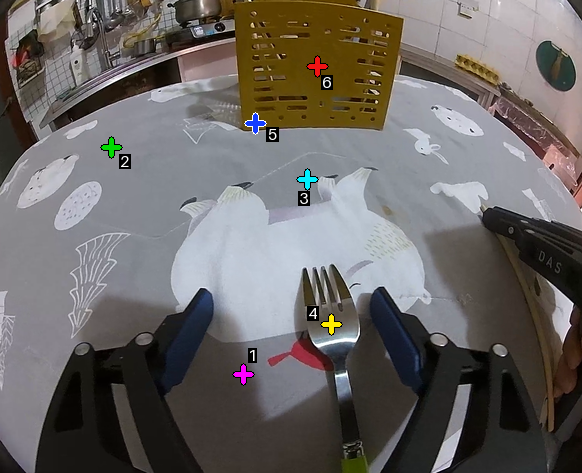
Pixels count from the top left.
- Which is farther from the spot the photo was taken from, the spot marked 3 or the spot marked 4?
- the spot marked 3
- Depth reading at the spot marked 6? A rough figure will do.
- 173 mm
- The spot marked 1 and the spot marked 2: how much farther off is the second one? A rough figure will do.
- 111 mm
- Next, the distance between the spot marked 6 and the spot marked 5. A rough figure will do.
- 82 mm
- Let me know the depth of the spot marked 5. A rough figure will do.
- 214 mm
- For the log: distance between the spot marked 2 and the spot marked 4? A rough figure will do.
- 287 mm
